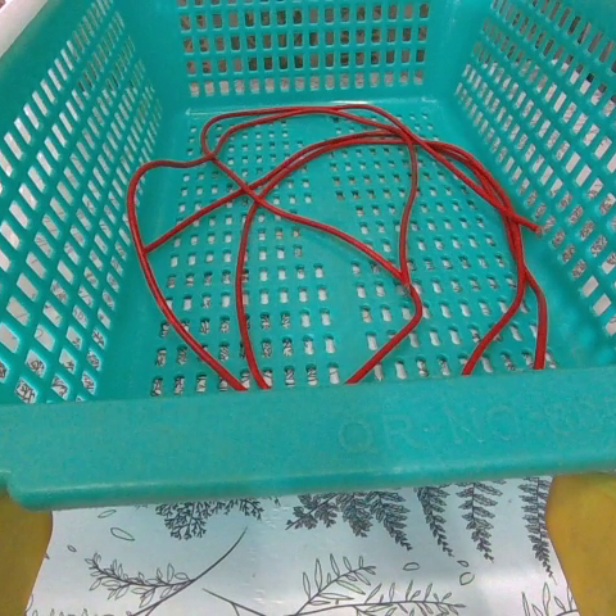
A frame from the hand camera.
Q: What vertical correction in the tool frame aligns the tool tip with the teal basket seen at (16, 302)? Answer in a sentence.
A: The TCP, moving up or down in the tool frame to center on the teal basket seen at (16, 302), needs to go 7 mm up.
Q: Tell me the sideways distance I'd have to cover to line up with the teal basket seen at (16, 302). Answer in a sentence.
A: The horizontal offset in the image from the tool tip to the teal basket seen at (16, 302) is 87 mm to the left.
Q: how far in front of the tool tip is the teal basket seen at (16, 302), along the approach
Answer in a sentence.
A: The axial distance from the jaws to the teal basket seen at (16, 302) is 73 mm.
